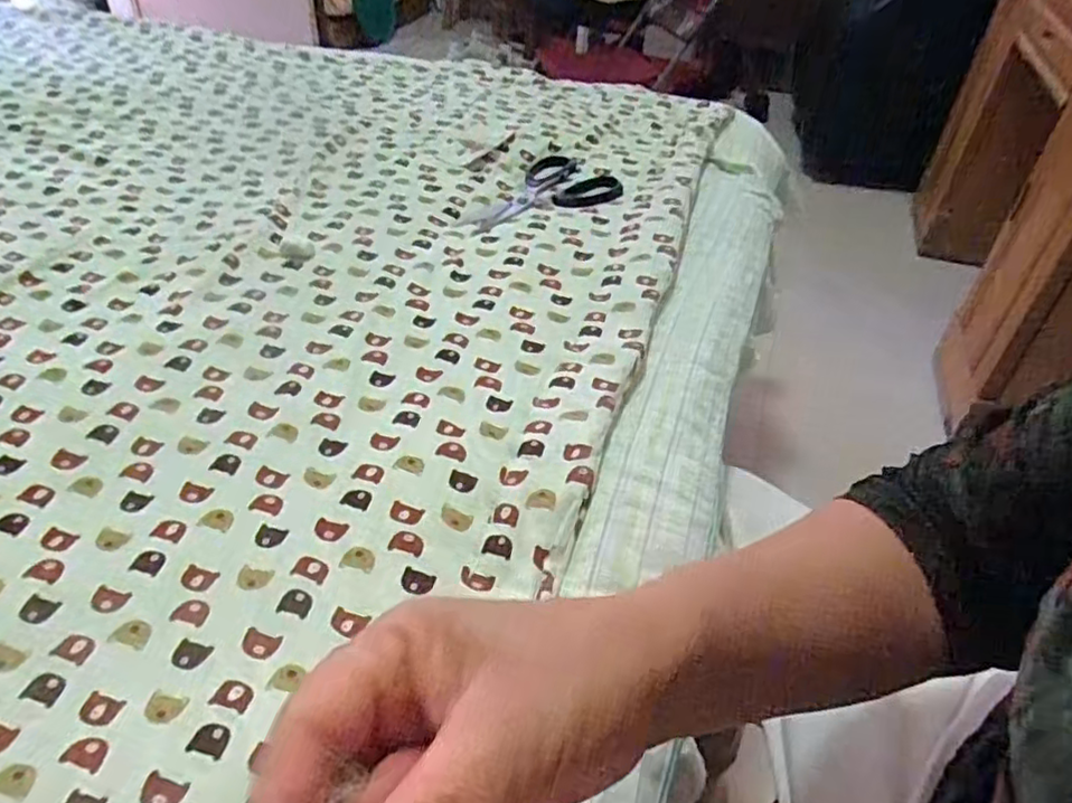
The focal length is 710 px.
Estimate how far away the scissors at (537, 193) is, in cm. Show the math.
Edge pixels: (458, 222), (622, 184)
Real span across the view ≈ 17.1 cm
Apparent span = √((622 - 458)² + (222 - 184)²) = 168 px
Depth = focal length · real span / apparent span = 710 · 17.1 / 168 = 72.3 cm
